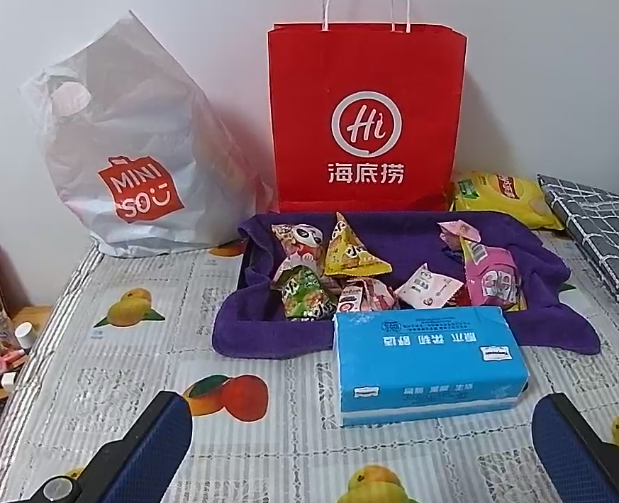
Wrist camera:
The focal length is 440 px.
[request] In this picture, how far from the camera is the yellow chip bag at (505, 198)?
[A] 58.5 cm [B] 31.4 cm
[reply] [A] 58.5 cm
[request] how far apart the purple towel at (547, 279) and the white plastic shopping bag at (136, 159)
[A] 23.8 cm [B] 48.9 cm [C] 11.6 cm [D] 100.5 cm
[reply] [B] 48.9 cm
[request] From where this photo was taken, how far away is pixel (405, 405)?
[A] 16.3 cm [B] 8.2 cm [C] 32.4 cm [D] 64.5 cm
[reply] [C] 32.4 cm
